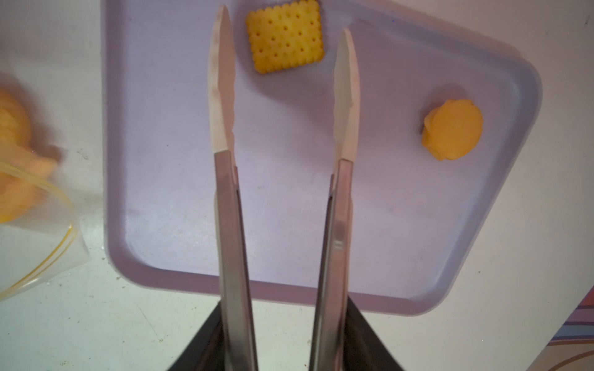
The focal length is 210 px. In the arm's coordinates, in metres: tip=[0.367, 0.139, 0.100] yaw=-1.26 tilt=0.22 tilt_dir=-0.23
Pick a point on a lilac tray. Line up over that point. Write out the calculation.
Lilac tray: at (179, 225)
Spot straight below the gripper: (278, 218)
Error right in the picture ≈ -0.082 m
Error up in the picture ≈ -0.002 m
Picture right, in the arm's axes = (cos(yaw), sin(yaw)) = (cos(-1.26), sin(-1.26)) = (0.306, -0.952)
Picture up, in the arm's axes = (-sin(yaw), cos(yaw)) = (0.952, 0.306)
Move = error right * picture right + error up * picture up = -0.082 * (0.306, -0.952) + (-0.002) * (0.952, 0.306) = (-0.027, 0.077) m
Target = tip + move = (0.367, 0.139) + (-0.027, 0.077) = (0.340, 0.216) m
Length of the move = sqrt((-0.027)^2 + 0.077^2) = 0.082 m
Already lined up (within 0.02 m)? 0.082 >= 0.02, so no
